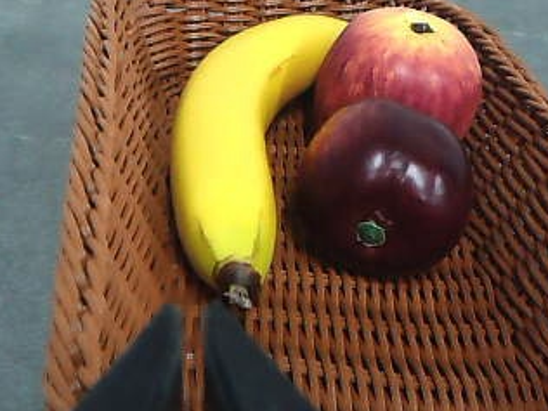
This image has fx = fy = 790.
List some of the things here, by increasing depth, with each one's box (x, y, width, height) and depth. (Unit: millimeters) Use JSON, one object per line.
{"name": "dark red apple", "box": [295, 99, 177, 177], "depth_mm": 274}
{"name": "yellow banana", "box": [170, 14, 175, 295], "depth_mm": 274}
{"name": "red apple", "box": [314, 7, 168, 130], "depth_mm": 319}

